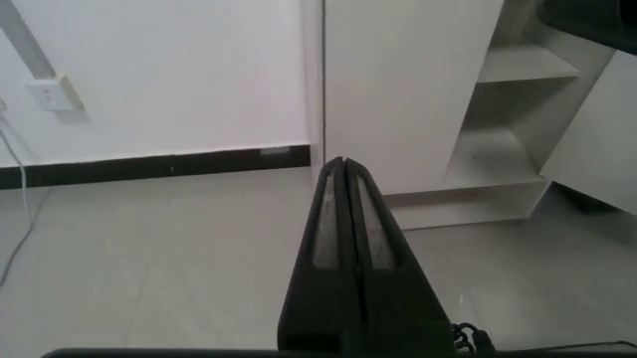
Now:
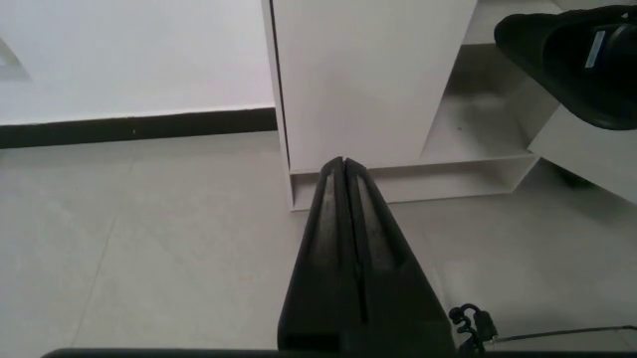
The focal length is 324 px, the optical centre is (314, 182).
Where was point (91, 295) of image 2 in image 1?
[132, 318]
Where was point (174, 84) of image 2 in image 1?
[214, 124]
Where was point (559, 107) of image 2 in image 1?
[567, 129]
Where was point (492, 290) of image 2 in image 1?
[521, 309]
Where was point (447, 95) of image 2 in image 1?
[464, 128]
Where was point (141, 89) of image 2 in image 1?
[184, 129]
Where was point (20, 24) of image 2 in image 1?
[91, 75]
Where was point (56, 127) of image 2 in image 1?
[103, 164]
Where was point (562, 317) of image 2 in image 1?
[596, 335]
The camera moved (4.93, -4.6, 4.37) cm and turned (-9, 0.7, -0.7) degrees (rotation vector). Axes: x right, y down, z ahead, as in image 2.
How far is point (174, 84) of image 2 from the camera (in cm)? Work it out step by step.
Match in image 1: (214, 124)
Lens distortion: small
Without the rotation = (214, 124) rotated by (9, -0.7, 0.7) degrees = (206, 68)
Shift in x = 206 - 174 = 32 px
Pixels from centre = 206 - 314 = -108 px
Depth = (focal length * move right - pixels from centre * move ahead) / shift = (324 * 4.93 - (-108) * 4.37) / 32 = (1597.32 - (-471.96)) / 32 = 2069.28 / 32 = 64.7 cm
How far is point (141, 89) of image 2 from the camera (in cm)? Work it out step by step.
Match in image 1: (184, 129)
Lens distortion: small
Without the rotation = (184, 129) rotated by (9, -0.7, 0.7) degrees = (175, 73)
Shift in x = 175 - 141 = 34 px
Pixels from centre = 175 - 314 = -139 px
Depth = (focal length * move right - pixels from centre * move ahead) / shift = (324 * 4.93 - (-139) * 4.37) / 34 = (1597.32 - (-607.43)) / 34 = 2204.75 / 34 = 64.8 cm
